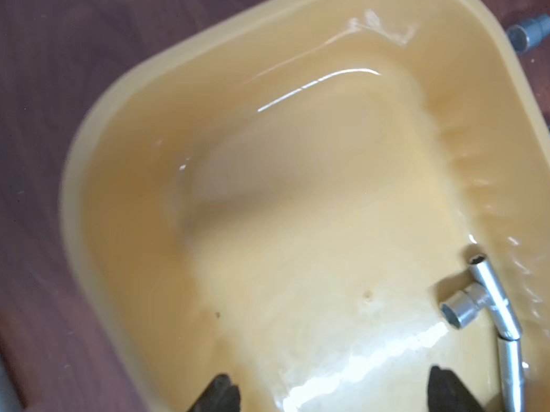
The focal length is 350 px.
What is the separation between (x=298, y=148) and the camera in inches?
7.18

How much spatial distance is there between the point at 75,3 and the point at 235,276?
14.6cm

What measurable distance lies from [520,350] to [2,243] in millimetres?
266

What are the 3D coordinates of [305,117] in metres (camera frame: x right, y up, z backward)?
(0.017, 0.043, -0.181)

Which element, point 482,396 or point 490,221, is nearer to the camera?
point 490,221

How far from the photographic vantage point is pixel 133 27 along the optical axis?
18.4cm

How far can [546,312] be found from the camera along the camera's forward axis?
162 millimetres

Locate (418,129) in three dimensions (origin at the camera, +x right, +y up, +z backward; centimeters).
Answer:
(7.9, 3.9, -18.0)

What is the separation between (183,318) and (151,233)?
39 mm

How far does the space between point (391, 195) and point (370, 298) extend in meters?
0.053

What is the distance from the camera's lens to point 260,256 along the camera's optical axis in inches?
7.35

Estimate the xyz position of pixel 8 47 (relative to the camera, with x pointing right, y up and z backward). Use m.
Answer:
(-0.121, 0.071, -0.186)

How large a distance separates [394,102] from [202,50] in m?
0.108

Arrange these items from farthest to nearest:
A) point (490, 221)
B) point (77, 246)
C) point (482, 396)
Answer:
point (482, 396) > point (490, 221) > point (77, 246)

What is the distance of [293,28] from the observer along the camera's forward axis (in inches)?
4.92

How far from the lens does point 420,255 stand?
0.608 ft

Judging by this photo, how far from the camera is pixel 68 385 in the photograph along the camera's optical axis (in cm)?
19.8

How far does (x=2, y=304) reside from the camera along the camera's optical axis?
195mm

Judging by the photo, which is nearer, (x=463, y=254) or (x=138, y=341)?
(x=138, y=341)

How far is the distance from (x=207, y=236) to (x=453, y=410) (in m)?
0.136

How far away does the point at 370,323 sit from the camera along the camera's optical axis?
0.617 ft

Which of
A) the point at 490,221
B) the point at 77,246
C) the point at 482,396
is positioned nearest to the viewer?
the point at 77,246

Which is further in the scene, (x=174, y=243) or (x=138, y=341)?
(x=174, y=243)
